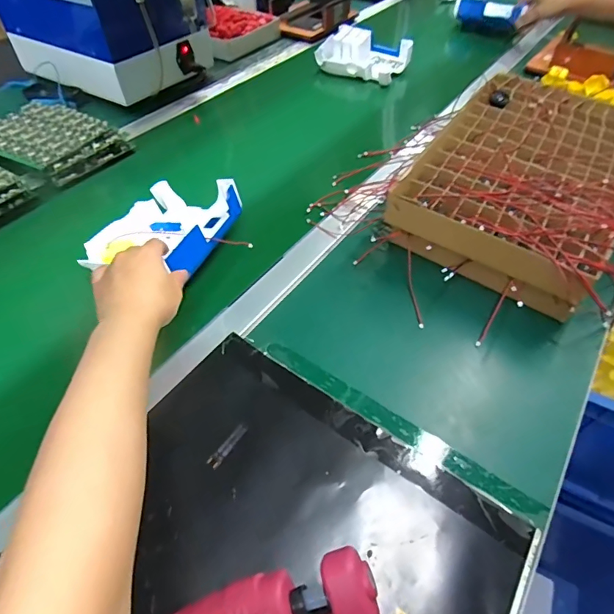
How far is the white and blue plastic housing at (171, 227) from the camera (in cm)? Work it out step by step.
Edges: (78, 263), (233, 180)
True size ≈ 22.8 cm
Size in the image = √((233 − 78)² + (263 − 180)²) = 176 px
Focal length ≈ 430 px
Depth = focal length × true size / size in the image = 430 × 22.8 / 176 = 55.7 cm
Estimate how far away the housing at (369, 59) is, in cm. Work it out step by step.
Edges: (318, 47), (407, 66)
True size ≈ 20.7 cm
Size in the image = √((407 − 318)² + (66 − 47)²) = 91 px
Depth = focal length × true size / size in the image = 430 × 20.7 / 91 = 97.8 cm
